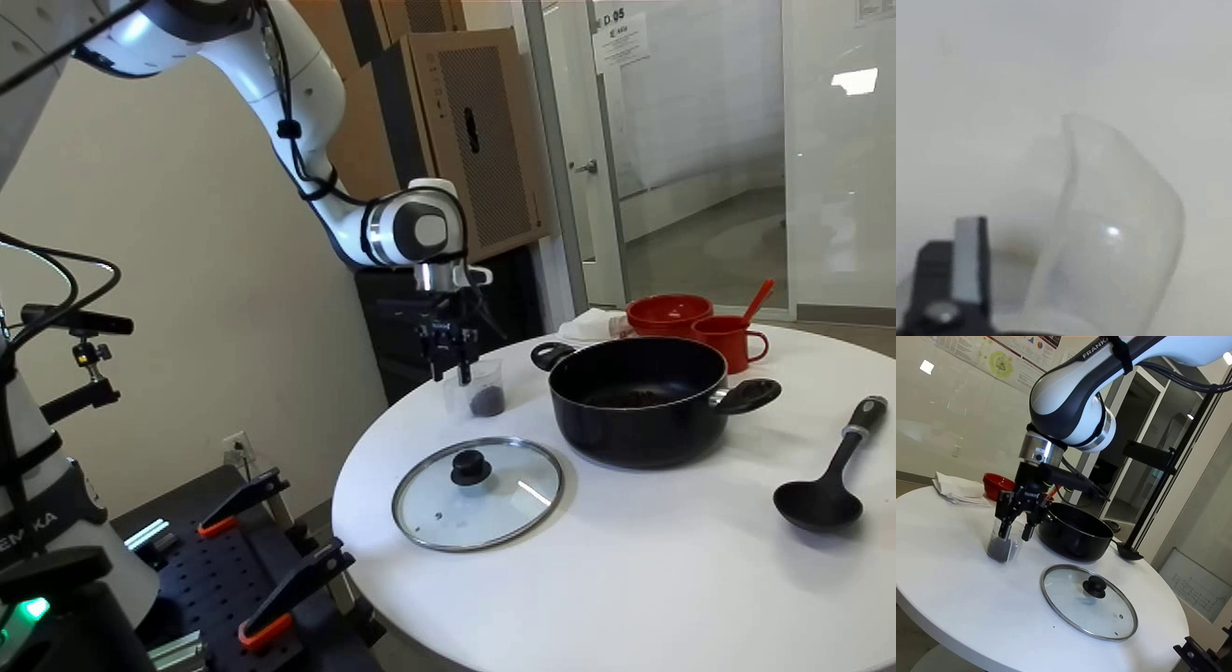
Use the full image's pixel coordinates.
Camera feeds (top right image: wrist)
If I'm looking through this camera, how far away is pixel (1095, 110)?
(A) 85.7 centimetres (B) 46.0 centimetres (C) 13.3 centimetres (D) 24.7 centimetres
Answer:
(D) 24.7 centimetres
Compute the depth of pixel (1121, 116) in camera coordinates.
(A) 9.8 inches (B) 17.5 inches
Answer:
(A) 9.8 inches
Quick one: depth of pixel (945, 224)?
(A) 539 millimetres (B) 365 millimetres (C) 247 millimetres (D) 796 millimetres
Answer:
(C) 247 millimetres
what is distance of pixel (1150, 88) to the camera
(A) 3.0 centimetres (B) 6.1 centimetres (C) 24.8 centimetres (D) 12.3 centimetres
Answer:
(C) 24.8 centimetres
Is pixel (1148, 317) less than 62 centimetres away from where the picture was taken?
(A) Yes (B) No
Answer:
(A) Yes
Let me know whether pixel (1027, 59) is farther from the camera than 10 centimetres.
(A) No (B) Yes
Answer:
(B) Yes
